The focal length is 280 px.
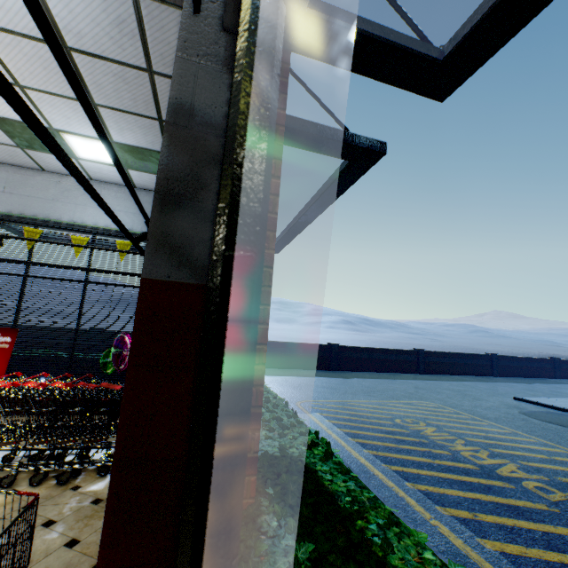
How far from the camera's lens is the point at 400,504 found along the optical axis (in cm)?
370

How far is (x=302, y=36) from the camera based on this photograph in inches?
70.9

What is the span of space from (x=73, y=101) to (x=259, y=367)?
16.0 feet

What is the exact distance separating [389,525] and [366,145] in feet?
9.79

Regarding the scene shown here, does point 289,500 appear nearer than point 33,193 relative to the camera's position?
Yes

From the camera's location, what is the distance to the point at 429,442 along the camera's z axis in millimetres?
6016

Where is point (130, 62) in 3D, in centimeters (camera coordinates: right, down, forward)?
(-182, -263, 338)

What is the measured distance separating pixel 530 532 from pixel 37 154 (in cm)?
966

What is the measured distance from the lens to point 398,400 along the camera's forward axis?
9.77 metres

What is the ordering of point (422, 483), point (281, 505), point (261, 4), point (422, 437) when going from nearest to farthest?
point (261, 4), point (281, 505), point (422, 483), point (422, 437)

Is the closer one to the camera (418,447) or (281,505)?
(281,505)

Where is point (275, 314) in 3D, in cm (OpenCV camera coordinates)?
(-190, 691, 6412)

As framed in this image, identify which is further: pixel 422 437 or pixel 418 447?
pixel 422 437

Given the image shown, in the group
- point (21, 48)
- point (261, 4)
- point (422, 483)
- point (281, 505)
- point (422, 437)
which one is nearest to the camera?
point (261, 4)

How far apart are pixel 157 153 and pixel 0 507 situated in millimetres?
5235

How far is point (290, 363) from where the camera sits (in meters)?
15.6

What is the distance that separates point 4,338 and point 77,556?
4.47 meters

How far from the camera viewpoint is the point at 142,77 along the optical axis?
3574 millimetres

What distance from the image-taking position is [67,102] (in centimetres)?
409

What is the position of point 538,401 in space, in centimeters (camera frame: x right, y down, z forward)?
(972, 449, 1085)

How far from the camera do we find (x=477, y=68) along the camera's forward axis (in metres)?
1.93

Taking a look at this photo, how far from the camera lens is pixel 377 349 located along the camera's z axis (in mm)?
17188

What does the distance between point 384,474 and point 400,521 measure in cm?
363
